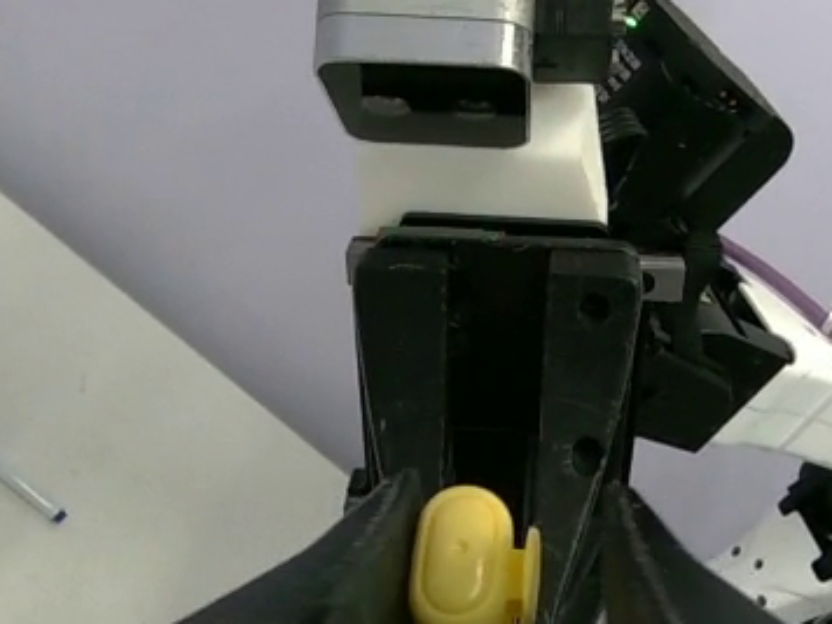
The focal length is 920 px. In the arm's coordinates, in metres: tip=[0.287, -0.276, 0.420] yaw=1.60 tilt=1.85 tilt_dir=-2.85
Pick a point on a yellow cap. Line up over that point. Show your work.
Yellow cap: pixel (466, 569)
Where the gripper would land: below the image
Offset right in the image ≈ -0.007 m
Offset up in the image ≈ -0.022 m, after correcting for the viewing angle (in raw pixels, the point is above the landing spot)
Image right, in the arm's axes = (cos(yaw), sin(yaw)) = (cos(1.60), sin(1.60)) = (-0.029, 1.000)
Image up, in the arm's axes = (-sin(yaw), cos(yaw)) = (-1.000, -0.029)
Move = offset right × image right + offset up × image up = -0.007 × (-0.029, 1.000) + (-0.022) × (-1.000, -0.029) = (0.022, -0.006) m
Goal = tip + move = (0.287, -0.276) + (0.022, -0.006) = (0.309, -0.282) m
Distance to move = √(0.022² + (-0.006)²) = 0.023 m
Lined up before the move (within 0.02 m)? 0.023 ≥ 0.02, so no
